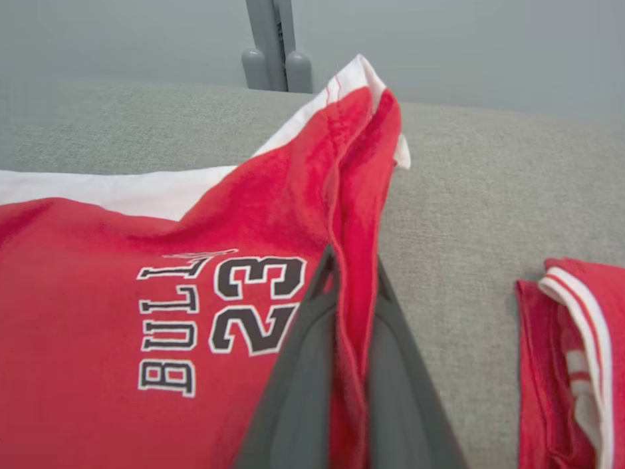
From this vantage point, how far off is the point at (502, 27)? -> ~40 cm
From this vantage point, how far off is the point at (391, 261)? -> ~17 cm
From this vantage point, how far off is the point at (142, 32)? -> ~53 cm
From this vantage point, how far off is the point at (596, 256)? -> ~17 cm
